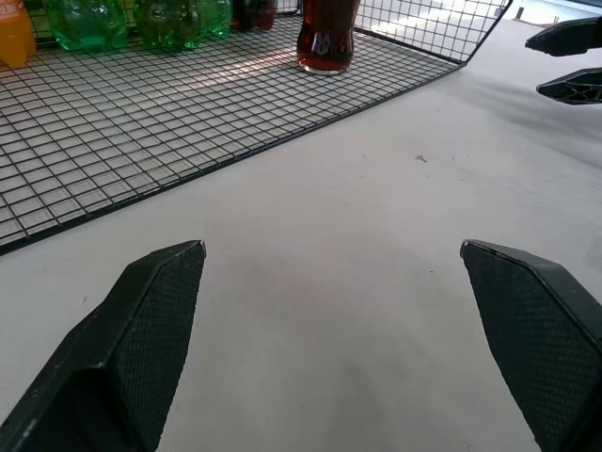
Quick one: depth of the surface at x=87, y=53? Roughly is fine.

The surface at x=87, y=53 sits about 13 inches away.

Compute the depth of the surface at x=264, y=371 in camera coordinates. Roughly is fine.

Close to 5 inches.

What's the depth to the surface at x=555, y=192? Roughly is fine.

It's roughly 8 inches from the lens.

